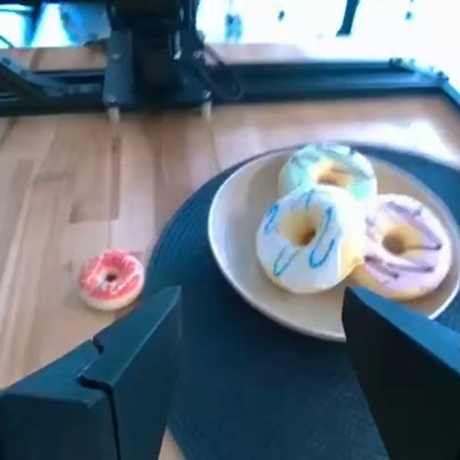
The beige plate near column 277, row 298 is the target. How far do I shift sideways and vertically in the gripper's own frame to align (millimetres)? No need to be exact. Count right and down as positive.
+23, +93
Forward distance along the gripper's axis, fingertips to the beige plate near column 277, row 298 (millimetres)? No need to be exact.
164
